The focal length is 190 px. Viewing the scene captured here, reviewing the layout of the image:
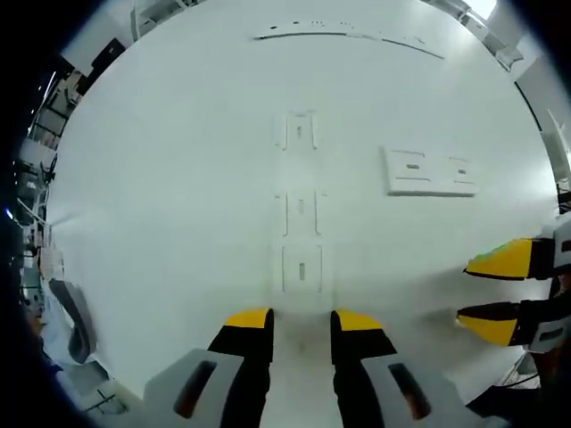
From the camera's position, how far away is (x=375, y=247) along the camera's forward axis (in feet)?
0.42

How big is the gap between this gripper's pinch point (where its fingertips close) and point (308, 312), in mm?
19

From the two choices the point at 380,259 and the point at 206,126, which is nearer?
the point at 380,259

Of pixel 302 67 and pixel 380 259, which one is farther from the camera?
pixel 302 67

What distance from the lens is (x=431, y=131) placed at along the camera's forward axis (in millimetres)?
132

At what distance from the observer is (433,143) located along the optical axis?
0.429 ft

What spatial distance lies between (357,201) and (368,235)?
0.084 feet

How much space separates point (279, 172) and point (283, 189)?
0.01m

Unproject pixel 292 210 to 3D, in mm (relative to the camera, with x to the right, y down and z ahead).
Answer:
(-4, -7, 134)

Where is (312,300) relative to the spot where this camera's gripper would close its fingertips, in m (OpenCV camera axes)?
(0.013, 0.007, 0.002)

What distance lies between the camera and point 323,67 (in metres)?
0.15

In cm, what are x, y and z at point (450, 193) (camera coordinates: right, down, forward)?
(13.4, -2.4, 12.5)

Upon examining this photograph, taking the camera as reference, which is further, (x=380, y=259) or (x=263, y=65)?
(x=263, y=65)

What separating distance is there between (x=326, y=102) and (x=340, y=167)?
6.4cm

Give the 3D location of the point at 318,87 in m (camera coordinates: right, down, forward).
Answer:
(0.019, -0.124, 0.144)

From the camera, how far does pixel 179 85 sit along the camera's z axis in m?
0.16

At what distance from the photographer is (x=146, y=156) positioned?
6.05 inches

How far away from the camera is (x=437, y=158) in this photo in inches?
5.08

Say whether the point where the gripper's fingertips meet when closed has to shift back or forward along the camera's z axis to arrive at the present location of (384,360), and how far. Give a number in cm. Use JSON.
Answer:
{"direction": "back", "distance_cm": 7.3}

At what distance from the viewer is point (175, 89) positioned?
0.535 feet

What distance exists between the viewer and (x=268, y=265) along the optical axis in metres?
0.13

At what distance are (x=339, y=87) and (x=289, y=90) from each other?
47 mm

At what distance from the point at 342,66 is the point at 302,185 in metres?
0.14

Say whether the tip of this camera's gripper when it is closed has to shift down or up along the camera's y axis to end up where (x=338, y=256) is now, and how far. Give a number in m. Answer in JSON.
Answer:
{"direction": "up", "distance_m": 0.025}

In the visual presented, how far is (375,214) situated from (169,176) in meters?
0.18
